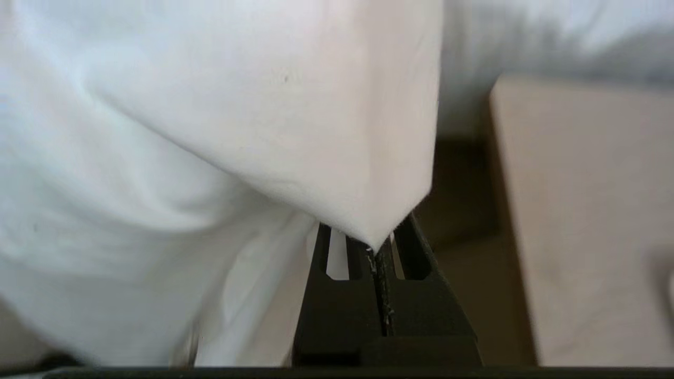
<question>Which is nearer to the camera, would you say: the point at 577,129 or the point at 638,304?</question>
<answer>the point at 638,304</answer>
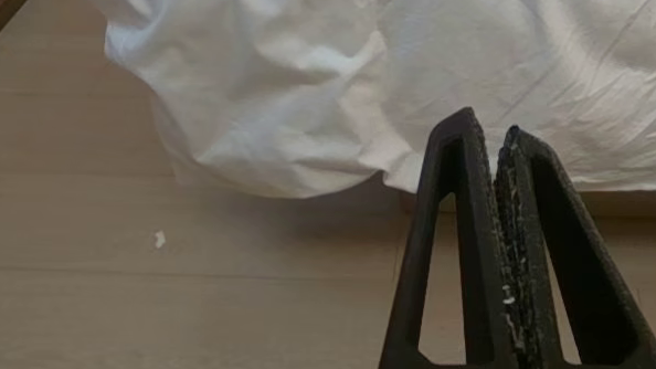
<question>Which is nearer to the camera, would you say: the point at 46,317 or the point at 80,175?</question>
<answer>the point at 46,317</answer>
